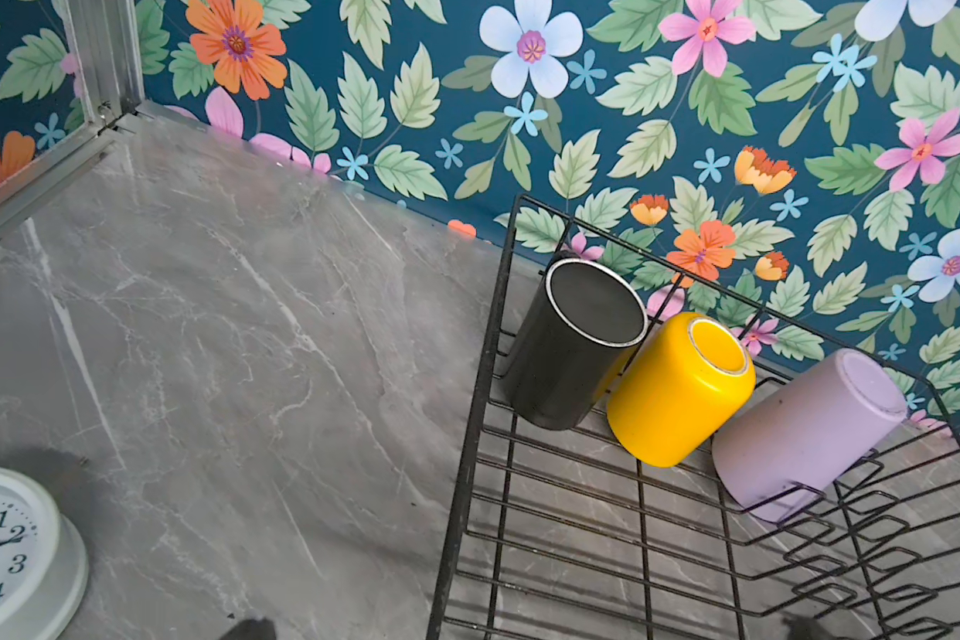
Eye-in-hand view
[request] Left or right: which way does the dish rack at <614, 600> travel to reach the lilac tumbler in this shot?
[reply] right
[request] To get the yellow mug at <686, 384> onto the dish rack at <614, 600>, is the required image direction down or up?
[reply] down
[request] What displacement of the dish rack at <614, 600>, in camera-frame left/right, up/down and forward/back, would make it coincide with the black mug at <583, 330>?
[reply] left 2.5 cm, then up 17.8 cm, then back 2.8 cm
[request] How should the yellow mug at <686, 384> be displaced, using the camera's left/right, up/down and forward/back directions, so that it sits where the lilac tumbler at <815, 427> is?
[reply] right 9.8 cm, then down 3.0 cm, then forward 1.2 cm
